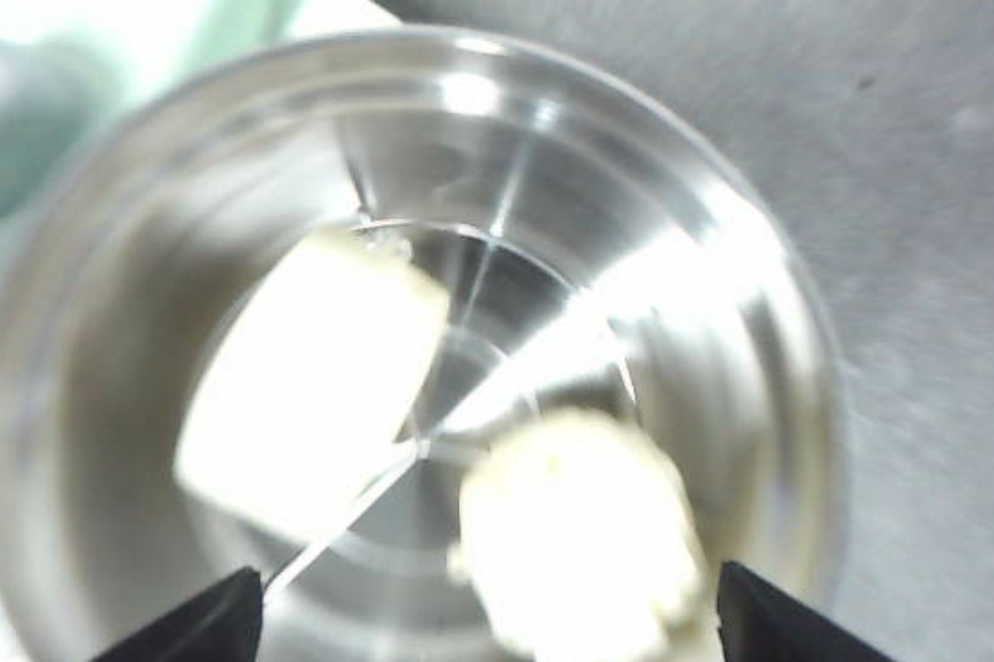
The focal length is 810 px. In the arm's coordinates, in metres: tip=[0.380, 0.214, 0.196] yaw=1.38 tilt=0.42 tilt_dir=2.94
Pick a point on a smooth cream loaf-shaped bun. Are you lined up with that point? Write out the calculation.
Smooth cream loaf-shaped bun: at (309, 386)
Going straight down, the gripper lands at: (491, 546)
Offset right in the picture ≈ -0.035 m
Offset up in the picture ≈ 0.033 m
Picture right, in the arm's axes = (cos(yaw), sin(yaw)) = (cos(1.38), sin(1.38)) = (0.190, 0.982)
Picture up, in the arm's axes = (-sin(yaw), cos(yaw)) = (-0.982, 0.190)
Move = offset right × picture right + offset up × picture up = -0.035 × (0.190, 0.982) + 0.033 × (-0.982, 0.190) = (-0.039, -0.028) m
New position = tip + move = (0.380, 0.214) + (-0.039, -0.028) = (0.341, 0.186) m
Distance to move = √((-0.039)² + (-0.028)²) = 0.048 m
Lined up (within 0.02 m)? 0.048 ≥ 0.02, so no
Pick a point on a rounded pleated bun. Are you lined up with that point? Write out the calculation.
Rounded pleated bun: at (585, 546)
Going straight down, the gripper lands at: (491, 546)
Offset right in the picture ≈ 0.020 m
Offset up in the picture ≈ 0.002 m
Picture right, in the arm's axes = (cos(yaw), sin(yaw)) = (cos(1.38), sin(1.38)) = (0.190, 0.982)
Picture up, in the arm's axes = (-sin(yaw), cos(yaw)) = (-0.982, 0.190)
Move = offset right × picture right + offset up × picture up = 0.020 × (0.190, 0.982) + 0.002 × (-0.982, 0.190) = (0.002, 0.020) m
New position = tip + move = (0.380, 0.214) + (0.002, 0.020) = (0.382, 0.234) m
Distance to move = √(0.002² + 0.020²) = 0.02010 m
Lined up (within 0.02 m)? 0.02010 ≥ 0.02, so no
